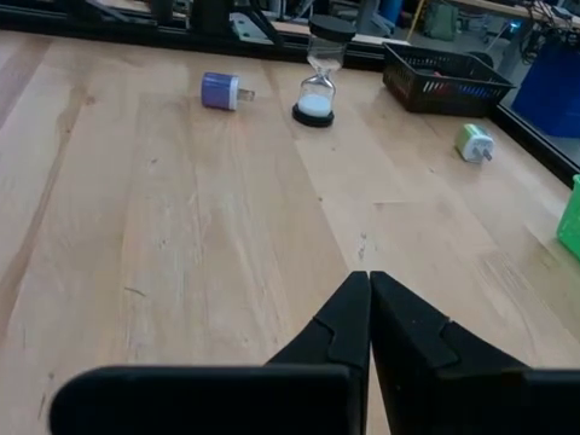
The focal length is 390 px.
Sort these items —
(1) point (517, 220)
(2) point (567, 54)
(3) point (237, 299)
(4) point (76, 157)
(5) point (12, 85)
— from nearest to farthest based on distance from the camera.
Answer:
(3) point (237, 299), (4) point (76, 157), (1) point (517, 220), (5) point (12, 85), (2) point (567, 54)

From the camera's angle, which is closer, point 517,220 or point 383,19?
point 517,220

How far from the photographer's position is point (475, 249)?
0.30 meters

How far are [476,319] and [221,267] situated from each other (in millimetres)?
169

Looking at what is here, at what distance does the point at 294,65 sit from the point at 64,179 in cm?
34.9

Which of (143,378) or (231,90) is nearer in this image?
(143,378)

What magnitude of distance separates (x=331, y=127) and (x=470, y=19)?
4.35 m

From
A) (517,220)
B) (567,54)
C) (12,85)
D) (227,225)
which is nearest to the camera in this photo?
(227,225)

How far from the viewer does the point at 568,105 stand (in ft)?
8.16

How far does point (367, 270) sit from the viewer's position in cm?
26.6

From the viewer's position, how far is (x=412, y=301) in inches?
3.20

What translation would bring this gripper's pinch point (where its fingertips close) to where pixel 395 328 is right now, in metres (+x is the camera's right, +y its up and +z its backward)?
(-0.001, -0.002, 0.034)

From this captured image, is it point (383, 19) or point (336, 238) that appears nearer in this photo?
point (336, 238)

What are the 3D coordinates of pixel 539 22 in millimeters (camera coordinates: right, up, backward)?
(1511, 1185, -2220)

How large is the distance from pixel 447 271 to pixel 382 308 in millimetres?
217

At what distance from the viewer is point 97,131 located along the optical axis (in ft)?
1.12

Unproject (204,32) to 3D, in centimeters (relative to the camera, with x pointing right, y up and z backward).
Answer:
(-10.7, 23.6, -51.2)

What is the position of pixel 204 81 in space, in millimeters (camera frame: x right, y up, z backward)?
(-82, 132, -391)

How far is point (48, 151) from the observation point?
0.31m

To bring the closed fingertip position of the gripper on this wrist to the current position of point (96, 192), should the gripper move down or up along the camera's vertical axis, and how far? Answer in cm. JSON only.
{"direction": "up", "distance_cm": 3.6}

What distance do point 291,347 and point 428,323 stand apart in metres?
0.03

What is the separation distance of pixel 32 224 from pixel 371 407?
227 millimetres

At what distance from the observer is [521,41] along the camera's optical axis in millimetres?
2467

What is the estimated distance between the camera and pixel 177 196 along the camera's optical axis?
295 millimetres

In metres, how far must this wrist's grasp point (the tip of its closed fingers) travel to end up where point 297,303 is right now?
0.14

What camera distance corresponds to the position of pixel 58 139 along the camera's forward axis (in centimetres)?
32.4

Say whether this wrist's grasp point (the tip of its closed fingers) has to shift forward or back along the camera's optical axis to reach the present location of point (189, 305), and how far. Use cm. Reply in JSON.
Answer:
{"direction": "forward", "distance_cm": 11.8}
